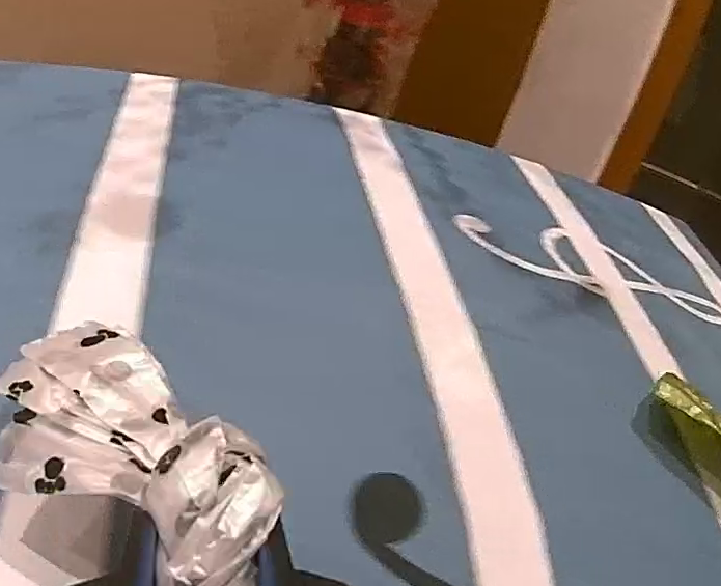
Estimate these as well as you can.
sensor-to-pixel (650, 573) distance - 8 inches
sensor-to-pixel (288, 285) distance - 10 inches
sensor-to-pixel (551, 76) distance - 33 inches
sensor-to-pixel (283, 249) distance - 10 inches
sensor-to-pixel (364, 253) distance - 11 inches
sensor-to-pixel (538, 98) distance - 34 inches
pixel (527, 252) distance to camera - 13 inches
